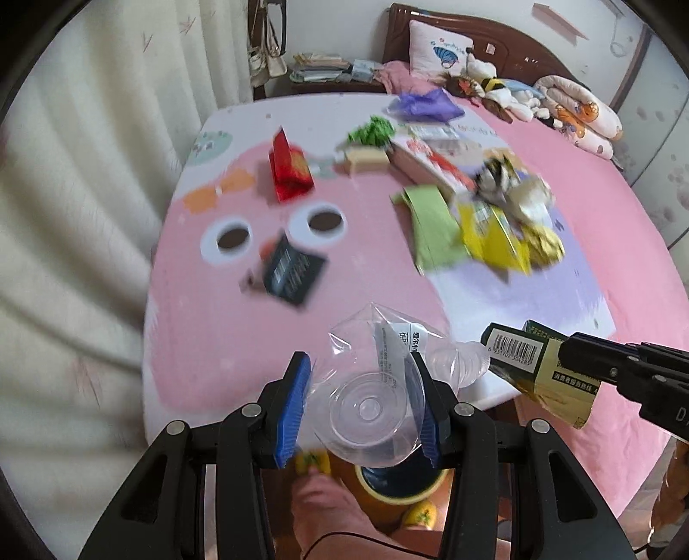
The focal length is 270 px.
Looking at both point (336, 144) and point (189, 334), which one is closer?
point (189, 334)

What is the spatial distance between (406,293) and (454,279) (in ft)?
0.201

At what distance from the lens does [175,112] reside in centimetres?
31.4

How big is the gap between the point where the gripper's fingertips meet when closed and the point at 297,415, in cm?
4.9

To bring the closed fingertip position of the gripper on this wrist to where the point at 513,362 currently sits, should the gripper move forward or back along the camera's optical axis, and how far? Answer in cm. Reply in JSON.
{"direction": "forward", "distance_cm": 3.1}

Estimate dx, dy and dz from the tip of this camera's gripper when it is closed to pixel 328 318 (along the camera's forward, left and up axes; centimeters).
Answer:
(12.1, 2.6, 1.2)

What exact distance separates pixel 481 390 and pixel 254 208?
33.3cm

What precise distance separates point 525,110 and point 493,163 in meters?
1.137

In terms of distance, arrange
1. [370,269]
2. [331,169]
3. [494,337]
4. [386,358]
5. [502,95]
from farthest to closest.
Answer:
1. [502,95]
2. [331,169]
3. [370,269]
4. [494,337]
5. [386,358]

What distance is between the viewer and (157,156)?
292mm

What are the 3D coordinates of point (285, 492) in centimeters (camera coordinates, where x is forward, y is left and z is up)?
(64.8, 22.3, -62.7)

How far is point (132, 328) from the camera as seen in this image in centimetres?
24.1

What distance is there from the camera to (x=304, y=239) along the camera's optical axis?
29.0 cm

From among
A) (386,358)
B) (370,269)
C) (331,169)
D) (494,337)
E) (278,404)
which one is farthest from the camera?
(331,169)

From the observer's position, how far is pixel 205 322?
23.7 cm

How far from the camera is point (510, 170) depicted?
30.4 centimetres

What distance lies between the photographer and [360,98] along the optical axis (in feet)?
1.589

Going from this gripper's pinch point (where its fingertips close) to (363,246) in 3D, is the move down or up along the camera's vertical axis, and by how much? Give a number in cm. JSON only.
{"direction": "up", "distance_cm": 8.8}

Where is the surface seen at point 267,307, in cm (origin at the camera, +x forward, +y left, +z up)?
(25.1, 8.7, -1.2)

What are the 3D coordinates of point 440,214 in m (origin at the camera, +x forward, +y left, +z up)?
(0.287, -0.098, 0.093)

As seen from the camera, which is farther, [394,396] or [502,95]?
[502,95]

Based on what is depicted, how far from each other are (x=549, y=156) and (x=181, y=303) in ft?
4.139

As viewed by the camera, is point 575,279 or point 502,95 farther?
point 502,95

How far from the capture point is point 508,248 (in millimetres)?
274

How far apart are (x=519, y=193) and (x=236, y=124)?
51.6cm

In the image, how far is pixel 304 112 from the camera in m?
0.433

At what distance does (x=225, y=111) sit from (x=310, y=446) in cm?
64.4
